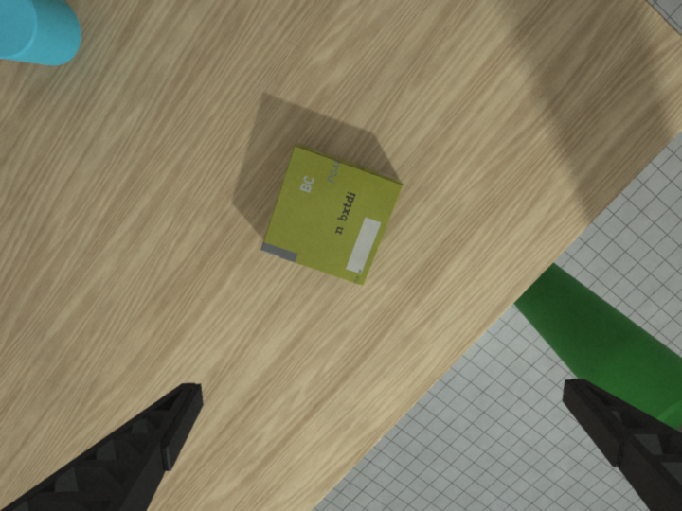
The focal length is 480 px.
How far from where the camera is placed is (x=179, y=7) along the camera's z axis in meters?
0.333

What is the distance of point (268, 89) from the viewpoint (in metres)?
0.348

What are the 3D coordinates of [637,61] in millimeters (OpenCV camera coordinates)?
(209, -137, 340)

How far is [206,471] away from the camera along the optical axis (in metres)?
0.447

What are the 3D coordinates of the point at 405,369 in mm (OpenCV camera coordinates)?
(56, 98, 413)

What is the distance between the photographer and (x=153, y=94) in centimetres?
35.0

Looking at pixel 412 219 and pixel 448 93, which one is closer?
pixel 448 93

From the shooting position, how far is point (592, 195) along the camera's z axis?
368 mm

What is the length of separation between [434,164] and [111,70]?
24.4cm

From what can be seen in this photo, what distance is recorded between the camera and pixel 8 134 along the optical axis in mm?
360

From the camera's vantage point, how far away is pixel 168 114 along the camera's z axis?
35.4 cm

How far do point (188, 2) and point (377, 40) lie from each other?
0.133 meters

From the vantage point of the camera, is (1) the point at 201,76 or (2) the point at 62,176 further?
(2) the point at 62,176

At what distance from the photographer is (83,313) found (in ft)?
1.317

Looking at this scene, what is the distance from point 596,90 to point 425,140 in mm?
125

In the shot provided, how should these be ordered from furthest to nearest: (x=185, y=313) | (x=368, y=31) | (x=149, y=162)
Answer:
(x=185, y=313) > (x=149, y=162) > (x=368, y=31)

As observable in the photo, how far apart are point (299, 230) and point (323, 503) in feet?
3.500
